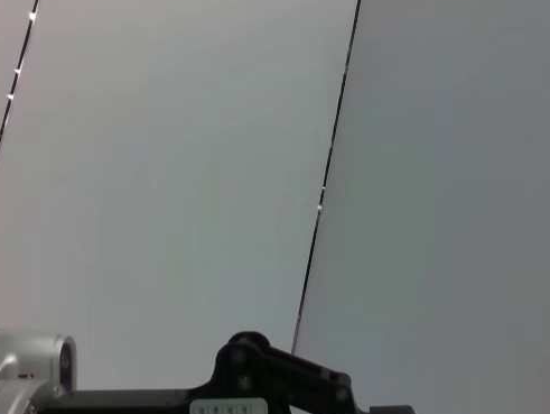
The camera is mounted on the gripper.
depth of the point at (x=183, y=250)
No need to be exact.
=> 82 cm
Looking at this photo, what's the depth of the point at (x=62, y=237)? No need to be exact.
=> 76 cm
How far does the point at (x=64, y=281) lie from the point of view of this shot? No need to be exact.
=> 76 cm
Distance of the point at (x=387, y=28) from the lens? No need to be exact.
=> 90 cm
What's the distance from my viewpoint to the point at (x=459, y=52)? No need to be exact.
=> 78 cm
